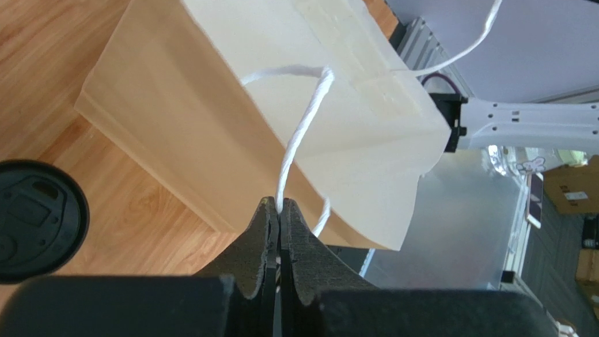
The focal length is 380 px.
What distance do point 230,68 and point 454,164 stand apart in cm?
69.9

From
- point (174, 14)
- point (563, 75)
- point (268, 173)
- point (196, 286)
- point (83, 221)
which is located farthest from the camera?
point (563, 75)

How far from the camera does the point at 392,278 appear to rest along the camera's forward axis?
0.625 meters

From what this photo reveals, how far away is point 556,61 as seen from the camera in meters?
0.735

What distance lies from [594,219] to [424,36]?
3456 millimetres

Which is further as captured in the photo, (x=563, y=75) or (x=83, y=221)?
(x=563, y=75)

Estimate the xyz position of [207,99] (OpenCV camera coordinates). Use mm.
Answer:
(-53, -40, 212)

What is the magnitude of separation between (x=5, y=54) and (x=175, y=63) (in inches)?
10.02

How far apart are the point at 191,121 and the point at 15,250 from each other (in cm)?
15.2

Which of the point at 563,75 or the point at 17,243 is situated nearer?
the point at 17,243

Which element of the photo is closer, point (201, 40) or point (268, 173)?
point (201, 40)

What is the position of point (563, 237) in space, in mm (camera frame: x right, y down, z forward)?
(2190, 574, 3201)

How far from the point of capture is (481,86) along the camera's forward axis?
850 mm

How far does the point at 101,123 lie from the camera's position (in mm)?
356

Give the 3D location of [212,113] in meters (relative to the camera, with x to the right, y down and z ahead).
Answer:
(-0.053, -0.033, 0.223)

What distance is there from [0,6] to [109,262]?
10.56 inches

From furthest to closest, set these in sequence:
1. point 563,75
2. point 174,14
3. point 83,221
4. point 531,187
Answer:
point 531,187, point 563,75, point 83,221, point 174,14

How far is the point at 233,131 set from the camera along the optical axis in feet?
0.738

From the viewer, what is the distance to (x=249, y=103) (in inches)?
7.55

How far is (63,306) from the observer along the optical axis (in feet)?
0.101

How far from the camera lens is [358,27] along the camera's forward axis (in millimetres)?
240

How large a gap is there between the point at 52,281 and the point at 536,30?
2.799 ft

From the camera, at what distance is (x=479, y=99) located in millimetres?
520
